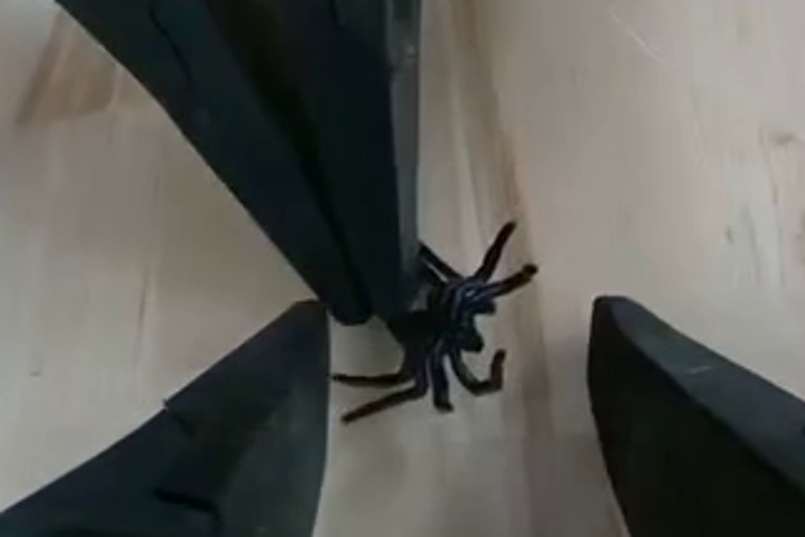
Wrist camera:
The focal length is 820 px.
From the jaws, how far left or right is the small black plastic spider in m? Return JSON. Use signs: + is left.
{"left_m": 0.005}

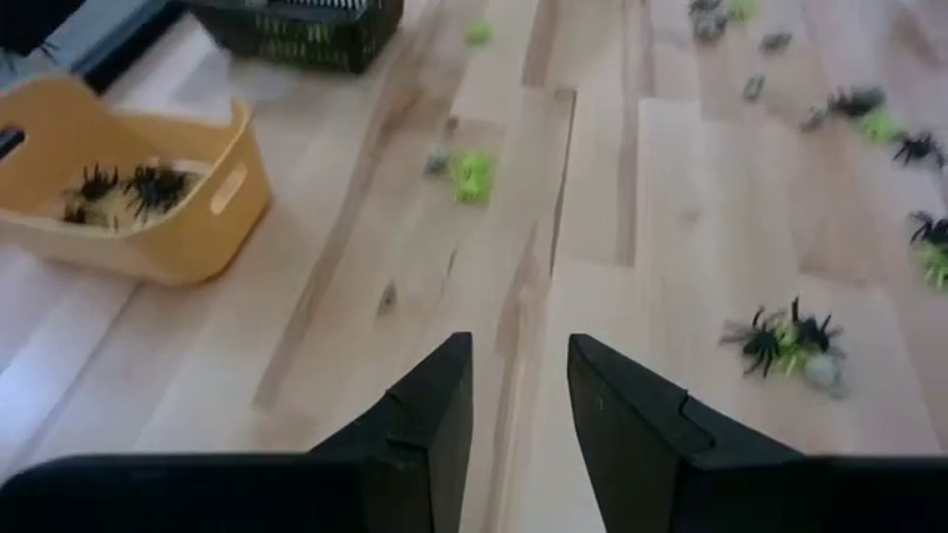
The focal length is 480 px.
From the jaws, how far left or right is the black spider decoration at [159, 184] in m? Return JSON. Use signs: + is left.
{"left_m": 0.212}

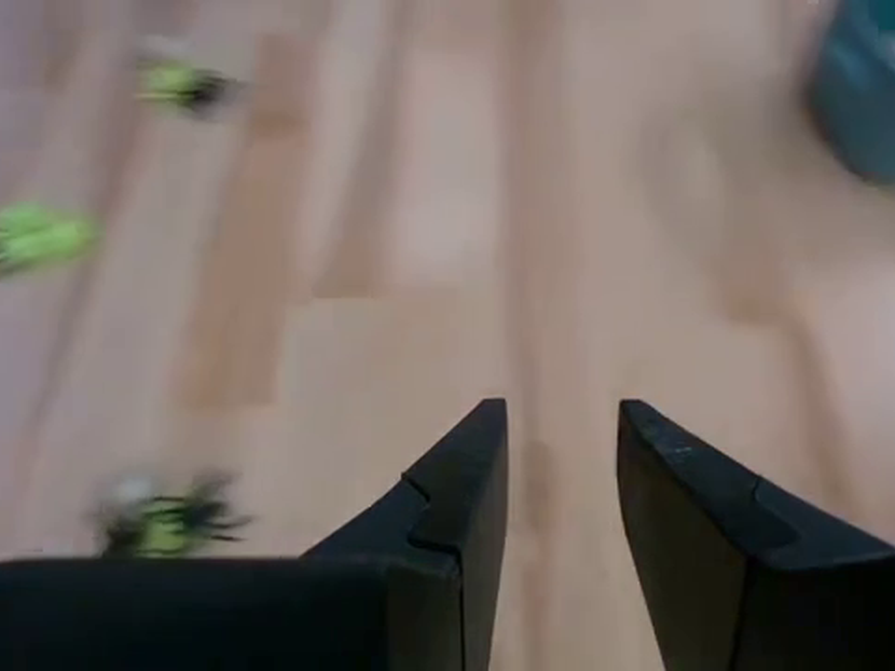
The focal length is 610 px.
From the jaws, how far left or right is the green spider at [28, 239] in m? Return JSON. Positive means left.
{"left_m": 0.228}

